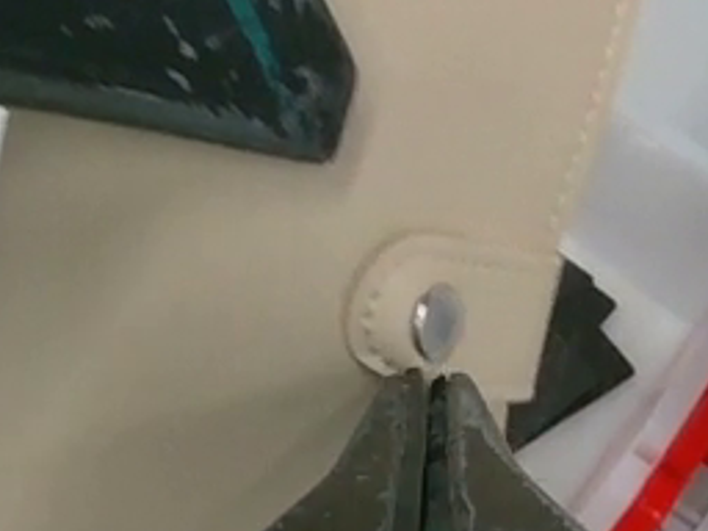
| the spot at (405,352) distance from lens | 5.8 inches. |
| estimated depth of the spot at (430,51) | 5.6 inches. |
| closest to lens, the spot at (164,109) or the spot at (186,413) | The spot at (164,109). |
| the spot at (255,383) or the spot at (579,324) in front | The spot at (255,383). |
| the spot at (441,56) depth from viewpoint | 5.6 inches. |
